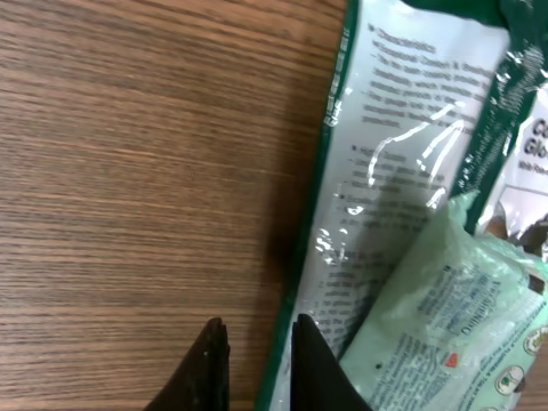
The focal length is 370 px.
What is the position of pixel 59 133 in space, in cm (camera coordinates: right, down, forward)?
(-5.8, -2.0, 9.8)

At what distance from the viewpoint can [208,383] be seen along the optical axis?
0.071 meters

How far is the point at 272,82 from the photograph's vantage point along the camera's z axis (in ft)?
0.372

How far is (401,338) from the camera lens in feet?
0.406

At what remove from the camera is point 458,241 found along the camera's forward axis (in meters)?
0.118

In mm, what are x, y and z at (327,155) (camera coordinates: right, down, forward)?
(17, -16, 122)

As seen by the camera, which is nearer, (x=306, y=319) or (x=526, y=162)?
(x=306, y=319)

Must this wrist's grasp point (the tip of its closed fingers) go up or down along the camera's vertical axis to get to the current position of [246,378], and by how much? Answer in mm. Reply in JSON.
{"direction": "down", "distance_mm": 31}

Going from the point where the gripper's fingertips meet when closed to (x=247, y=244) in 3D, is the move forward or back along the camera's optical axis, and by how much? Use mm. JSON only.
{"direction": "forward", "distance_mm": 30}

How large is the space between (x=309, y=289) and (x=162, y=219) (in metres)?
0.055

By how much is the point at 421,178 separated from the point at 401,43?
45 millimetres

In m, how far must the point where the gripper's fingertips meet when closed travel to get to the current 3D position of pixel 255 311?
0.038

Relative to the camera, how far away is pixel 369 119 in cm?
12.1

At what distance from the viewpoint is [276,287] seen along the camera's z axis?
13.3 centimetres

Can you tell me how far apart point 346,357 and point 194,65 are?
0.108 meters

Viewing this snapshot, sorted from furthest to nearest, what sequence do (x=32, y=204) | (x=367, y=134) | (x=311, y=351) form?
(x=367, y=134)
(x=32, y=204)
(x=311, y=351)

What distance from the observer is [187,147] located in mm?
110

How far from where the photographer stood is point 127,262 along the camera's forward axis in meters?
0.113

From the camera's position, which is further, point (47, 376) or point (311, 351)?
point (47, 376)

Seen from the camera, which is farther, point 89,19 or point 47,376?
point 47,376

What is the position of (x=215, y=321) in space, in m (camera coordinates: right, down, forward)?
(-0.015, 0.029, 0.092)

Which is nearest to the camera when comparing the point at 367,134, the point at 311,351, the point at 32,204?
the point at 311,351

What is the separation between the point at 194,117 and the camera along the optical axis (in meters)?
0.109

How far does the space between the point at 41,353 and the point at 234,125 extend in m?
0.093

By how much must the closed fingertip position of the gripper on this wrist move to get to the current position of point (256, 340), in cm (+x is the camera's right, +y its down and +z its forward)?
(-0.2, 1.6, 4.1)

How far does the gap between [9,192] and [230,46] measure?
7.3cm

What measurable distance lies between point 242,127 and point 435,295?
81 millimetres
